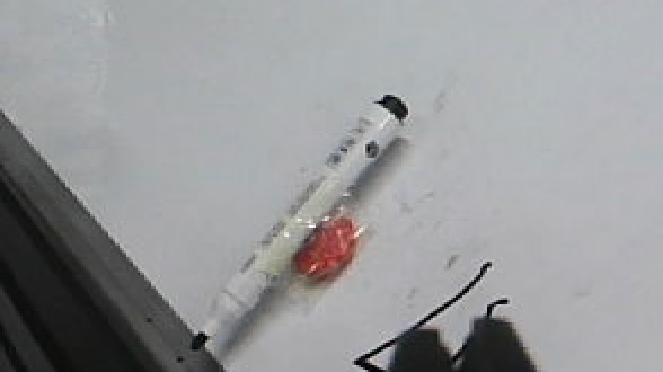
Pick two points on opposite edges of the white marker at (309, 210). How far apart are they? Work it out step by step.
Physical size ≈ 12.8 cm
Edge pixels: (197, 349), (401, 99)
Apparent size = √((401 − 197)² + (349 − 99)²) = 323 px
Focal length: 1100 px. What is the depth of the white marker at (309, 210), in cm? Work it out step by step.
Depth = focal length × physical size ÷ apparent size = 1100 × 12.8 ÷ 323 = 43.6 cm
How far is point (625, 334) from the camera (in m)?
0.369
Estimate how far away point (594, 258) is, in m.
0.394
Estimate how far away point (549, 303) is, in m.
0.391
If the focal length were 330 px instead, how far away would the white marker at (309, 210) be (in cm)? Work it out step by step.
Depth = focal length × physical size ÷ apparent size = 330 × 12.8 ÷ 323 = 13.1 cm
